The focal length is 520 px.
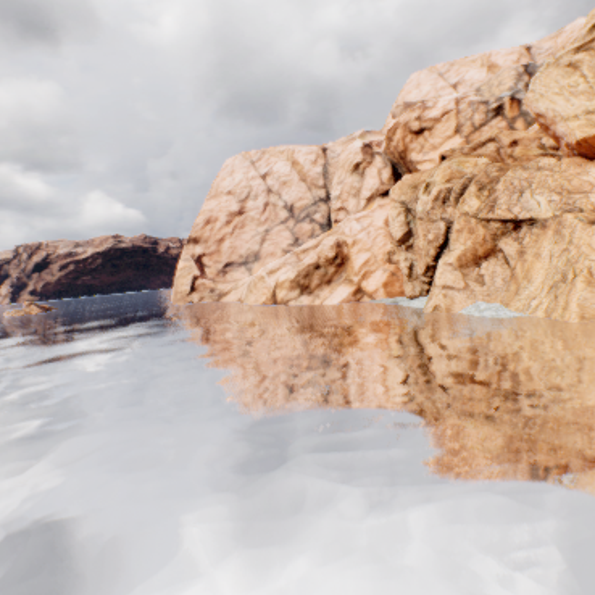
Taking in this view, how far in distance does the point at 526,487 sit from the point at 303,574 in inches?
249

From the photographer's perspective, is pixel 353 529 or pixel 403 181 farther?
pixel 403 181

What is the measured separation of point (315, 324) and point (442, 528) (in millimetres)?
33891

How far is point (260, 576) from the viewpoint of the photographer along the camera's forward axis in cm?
1111

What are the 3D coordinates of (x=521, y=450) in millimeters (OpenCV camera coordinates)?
(6583, 4400, 16091)

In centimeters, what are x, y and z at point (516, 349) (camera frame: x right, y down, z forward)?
(1219, 269, 2975)

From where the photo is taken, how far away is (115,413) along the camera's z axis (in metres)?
23.6

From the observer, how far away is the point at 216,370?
30837 millimetres

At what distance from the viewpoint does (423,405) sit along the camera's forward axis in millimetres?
21060

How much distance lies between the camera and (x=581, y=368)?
24.7 meters

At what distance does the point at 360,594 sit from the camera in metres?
10.4

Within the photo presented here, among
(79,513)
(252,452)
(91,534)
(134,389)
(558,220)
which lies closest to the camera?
(91,534)

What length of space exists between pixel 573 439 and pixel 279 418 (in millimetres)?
10096

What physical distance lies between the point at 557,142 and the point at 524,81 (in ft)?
57.8

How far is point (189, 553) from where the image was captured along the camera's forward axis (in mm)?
12125

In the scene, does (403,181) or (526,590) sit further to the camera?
(403,181)

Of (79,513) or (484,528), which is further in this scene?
(79,513)

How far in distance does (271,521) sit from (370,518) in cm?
236

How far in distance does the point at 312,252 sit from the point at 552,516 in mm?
60345

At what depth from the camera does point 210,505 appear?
14284 millimetres

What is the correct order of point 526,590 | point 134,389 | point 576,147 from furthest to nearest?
1. point 576,147
2. point 134,389
3. point 526,590

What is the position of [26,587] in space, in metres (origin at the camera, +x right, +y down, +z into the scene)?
(-5.67, 5.97, 11.36)

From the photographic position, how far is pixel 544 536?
1174 centimetres
